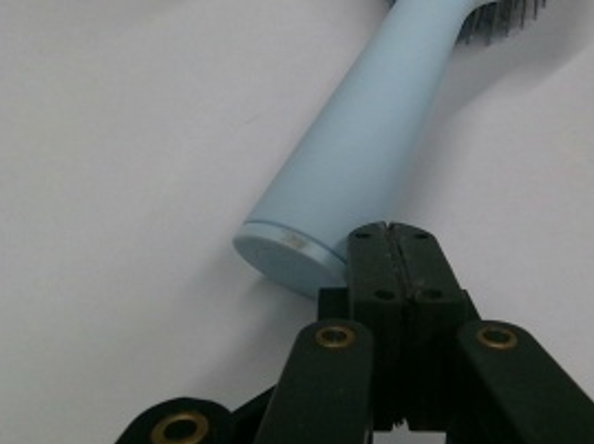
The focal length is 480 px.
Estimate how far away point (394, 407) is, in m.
0.081
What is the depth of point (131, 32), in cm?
15.9
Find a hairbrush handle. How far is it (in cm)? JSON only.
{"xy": [363, 142], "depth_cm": 10.2}
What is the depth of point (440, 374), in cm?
8.0
